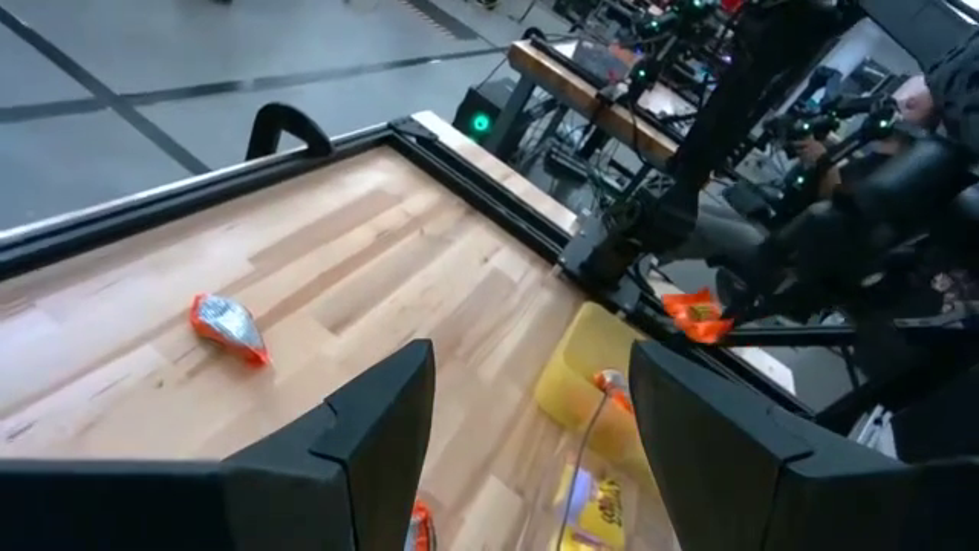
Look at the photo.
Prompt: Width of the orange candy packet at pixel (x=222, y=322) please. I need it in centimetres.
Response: Approximately 3.2 centimeters

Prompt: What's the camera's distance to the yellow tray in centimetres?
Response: Approximately 52.7 centimeters

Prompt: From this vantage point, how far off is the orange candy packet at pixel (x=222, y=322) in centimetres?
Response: Approximately 37.8 centimeters

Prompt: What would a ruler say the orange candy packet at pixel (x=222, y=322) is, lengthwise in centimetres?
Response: Approximately 6.5 centimeters

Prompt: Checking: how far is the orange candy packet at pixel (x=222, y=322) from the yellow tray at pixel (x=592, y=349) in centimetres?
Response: Approximately 34.9 centimeters

